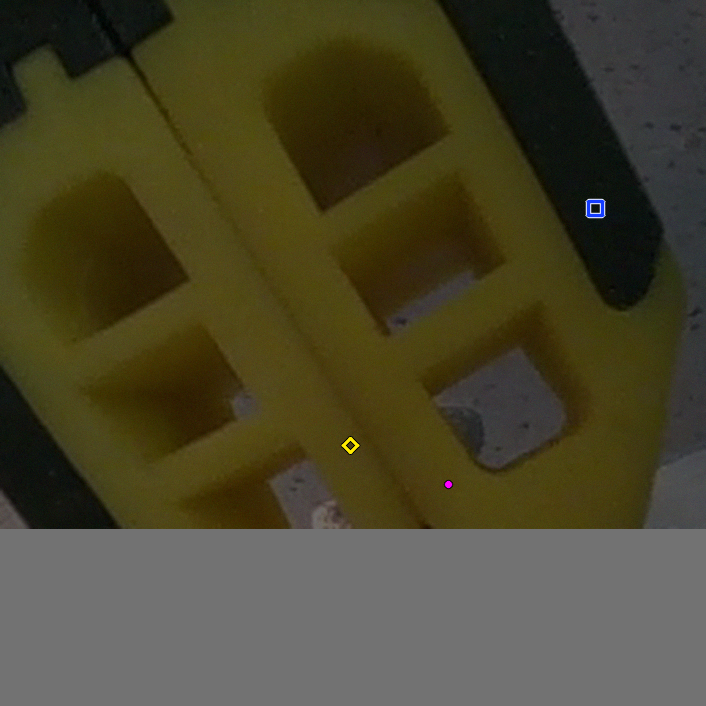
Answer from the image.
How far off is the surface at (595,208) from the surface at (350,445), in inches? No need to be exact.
around 1 inch

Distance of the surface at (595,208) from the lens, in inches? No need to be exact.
around 3 inches

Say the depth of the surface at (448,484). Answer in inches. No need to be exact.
around 3 inches

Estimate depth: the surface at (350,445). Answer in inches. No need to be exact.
around 3 inches

